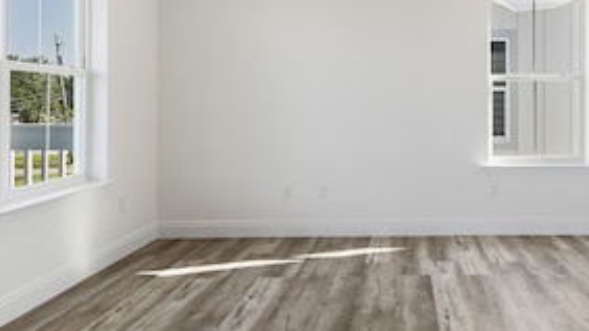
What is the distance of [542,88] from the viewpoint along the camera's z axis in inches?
213

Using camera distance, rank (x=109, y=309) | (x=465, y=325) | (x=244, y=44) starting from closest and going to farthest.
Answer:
1. (x=465, y=325)
2. (x=109, y=309)
3. (x=244, y=44)

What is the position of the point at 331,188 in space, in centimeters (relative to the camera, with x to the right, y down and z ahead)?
(34, 19, 563)

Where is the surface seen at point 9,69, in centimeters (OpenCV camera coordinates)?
(-154, -56, 400)

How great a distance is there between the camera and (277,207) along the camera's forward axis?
5.73 metres

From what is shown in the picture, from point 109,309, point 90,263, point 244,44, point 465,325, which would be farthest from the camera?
point 244,44

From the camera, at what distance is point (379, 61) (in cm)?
546

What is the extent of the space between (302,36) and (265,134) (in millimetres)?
886

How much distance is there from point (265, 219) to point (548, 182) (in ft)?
7.94

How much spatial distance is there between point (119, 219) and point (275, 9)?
2039 mm

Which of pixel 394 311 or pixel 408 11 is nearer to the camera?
pixel 394 311

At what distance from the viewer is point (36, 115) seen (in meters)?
4.41

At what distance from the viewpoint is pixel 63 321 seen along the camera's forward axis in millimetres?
3850

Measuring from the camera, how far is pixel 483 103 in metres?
5.32

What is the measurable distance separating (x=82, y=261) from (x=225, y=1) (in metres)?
2.33

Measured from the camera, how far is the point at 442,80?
538cm

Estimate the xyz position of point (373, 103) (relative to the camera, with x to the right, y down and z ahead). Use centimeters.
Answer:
(68, -53, 550)

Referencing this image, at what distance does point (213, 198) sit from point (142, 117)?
889 mm

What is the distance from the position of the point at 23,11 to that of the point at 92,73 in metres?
0.79

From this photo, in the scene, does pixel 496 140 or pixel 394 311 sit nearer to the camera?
pixel 394 311

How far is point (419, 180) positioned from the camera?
5495 millimetres

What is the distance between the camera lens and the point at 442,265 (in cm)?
453

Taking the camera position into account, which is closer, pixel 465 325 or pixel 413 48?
pixel 465 325
